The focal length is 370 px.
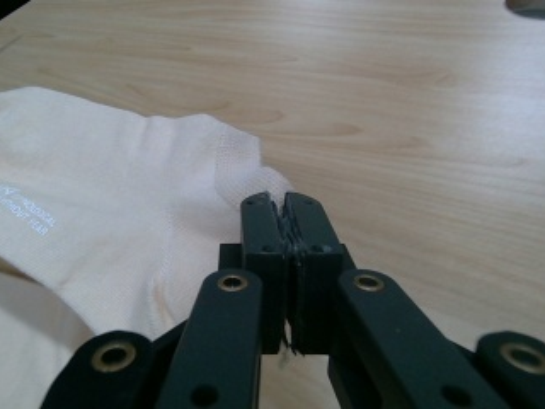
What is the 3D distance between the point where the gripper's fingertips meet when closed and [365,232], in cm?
7.9

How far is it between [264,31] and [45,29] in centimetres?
26.3

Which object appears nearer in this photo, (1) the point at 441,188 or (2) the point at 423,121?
(1) the point at 441,188

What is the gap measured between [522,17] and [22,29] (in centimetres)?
48.4

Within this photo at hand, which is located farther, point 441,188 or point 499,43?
point 499,43

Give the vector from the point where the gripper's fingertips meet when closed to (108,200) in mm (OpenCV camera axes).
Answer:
(-57, -8, 9)

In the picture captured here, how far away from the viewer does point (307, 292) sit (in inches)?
3.01

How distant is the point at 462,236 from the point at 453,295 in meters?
0.030

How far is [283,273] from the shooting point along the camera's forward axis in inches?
3.01

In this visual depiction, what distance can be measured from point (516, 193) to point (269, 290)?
158 millimetres

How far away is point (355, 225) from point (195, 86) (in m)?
0.170

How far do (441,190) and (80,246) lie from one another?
0.163m

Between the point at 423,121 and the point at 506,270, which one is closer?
the point at 506,270

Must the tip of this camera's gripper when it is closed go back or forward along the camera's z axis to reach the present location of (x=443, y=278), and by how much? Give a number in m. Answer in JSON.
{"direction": "forward", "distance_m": 0.048}

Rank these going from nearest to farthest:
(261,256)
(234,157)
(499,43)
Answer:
(261,256), (234,157), (499,43)

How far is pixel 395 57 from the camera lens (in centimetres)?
26.2

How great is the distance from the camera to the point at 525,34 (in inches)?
10.09

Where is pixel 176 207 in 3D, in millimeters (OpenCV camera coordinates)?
(-30, 1, 112)

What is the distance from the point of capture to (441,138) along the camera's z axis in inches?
8.23

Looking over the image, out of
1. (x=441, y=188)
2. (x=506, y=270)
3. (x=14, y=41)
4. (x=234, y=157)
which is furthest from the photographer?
(x=14, y=41)

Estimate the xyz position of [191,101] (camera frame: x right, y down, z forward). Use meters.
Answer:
(-0.059, -0.075, 0.266)

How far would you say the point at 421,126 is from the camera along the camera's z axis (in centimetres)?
21.7

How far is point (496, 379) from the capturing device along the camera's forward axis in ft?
0.180

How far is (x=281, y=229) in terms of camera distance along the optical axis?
8.9 centimetres

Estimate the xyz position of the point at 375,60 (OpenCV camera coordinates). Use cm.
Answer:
(7.2, -10.1, 26.4)

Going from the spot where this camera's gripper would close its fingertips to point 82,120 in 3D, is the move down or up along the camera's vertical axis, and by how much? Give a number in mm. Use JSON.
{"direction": "up", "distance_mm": 43}

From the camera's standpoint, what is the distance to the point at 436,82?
0.239 m
